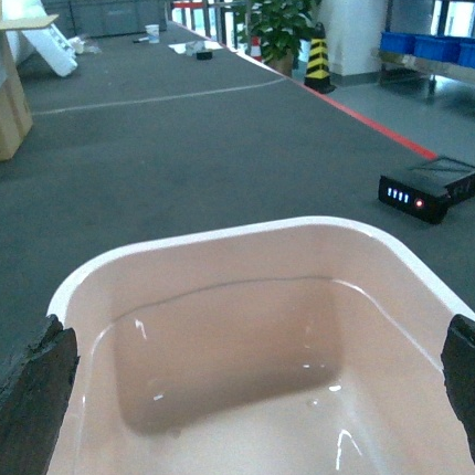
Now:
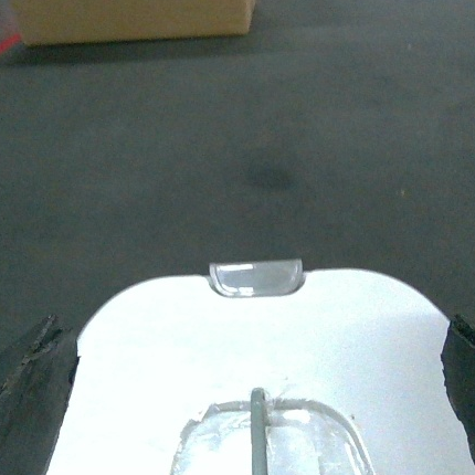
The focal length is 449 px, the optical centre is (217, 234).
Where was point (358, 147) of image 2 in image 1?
[55, 271]
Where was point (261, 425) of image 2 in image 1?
out of view
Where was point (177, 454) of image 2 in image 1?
out of view
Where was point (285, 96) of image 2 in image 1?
[16, 225]
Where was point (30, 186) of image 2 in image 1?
out of view
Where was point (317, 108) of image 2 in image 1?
[38, 235]
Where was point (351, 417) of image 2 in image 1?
out of view
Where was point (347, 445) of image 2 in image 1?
out of view
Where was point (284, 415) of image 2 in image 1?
out of view
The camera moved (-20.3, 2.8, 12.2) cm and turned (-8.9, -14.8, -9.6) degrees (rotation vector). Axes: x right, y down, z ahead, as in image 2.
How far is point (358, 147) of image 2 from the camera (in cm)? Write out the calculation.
Same point in image 1: (55, 271)
Lens distortion: small
Without the rotation = (55, 271) rotated by (8.9, 14.8, 9.6) degrees = (179, 184)
Parallax in x = 179 − 358 = -179 px
Pixels from centre = 179 − 217 = -38 px
Depth = (focal length × move right − pixels from centre × move ahead) ÷ parallax = (449 × (-20.3) − (-38) × 12.2) ÷ (-179) = (-9114.7 − (-463.6)) ÷ (-179) = -8651.1 ÷ (-179) = 48.3 cm
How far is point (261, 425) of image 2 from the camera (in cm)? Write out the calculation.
Same point in image 1: out of view, so can't triangulate
Estimated depth ≈ 22.4 cm
